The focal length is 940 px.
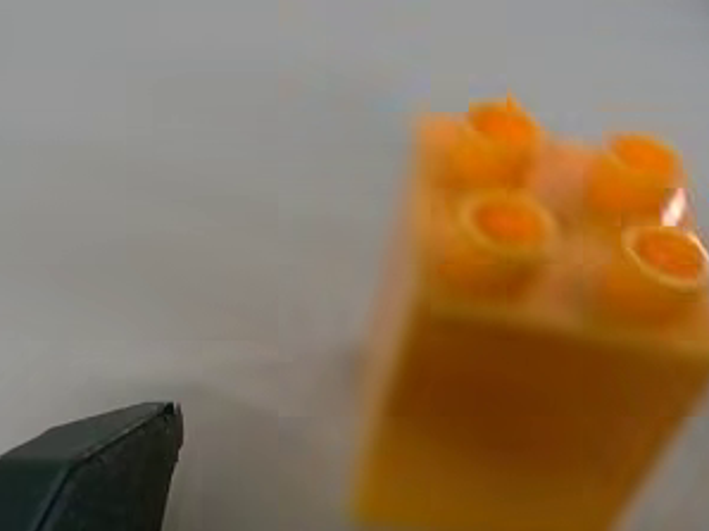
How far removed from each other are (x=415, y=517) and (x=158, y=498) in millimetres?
29

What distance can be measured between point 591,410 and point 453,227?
2.3cm

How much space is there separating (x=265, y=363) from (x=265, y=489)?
0.058 ft

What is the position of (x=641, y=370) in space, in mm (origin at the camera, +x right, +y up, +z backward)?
(27, -10, -87)

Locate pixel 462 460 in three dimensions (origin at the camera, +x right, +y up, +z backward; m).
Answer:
(0.011, -0.020, -0.095)

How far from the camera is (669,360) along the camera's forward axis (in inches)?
3.38

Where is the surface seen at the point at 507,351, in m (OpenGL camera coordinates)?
(0.014, -0.008, -0.087)

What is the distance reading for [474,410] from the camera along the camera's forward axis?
0.300ft

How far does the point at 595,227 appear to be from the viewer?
0.096 m

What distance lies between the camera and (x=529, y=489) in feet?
0.319

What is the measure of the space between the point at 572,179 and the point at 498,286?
2.2 centimetres

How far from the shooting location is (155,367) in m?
0.114

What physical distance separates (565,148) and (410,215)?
2.0 centimetres

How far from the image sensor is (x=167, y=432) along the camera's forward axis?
3.70 inches

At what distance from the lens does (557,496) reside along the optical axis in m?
0.098

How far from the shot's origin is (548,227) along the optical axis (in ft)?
0.282

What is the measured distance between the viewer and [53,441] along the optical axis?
83 mm
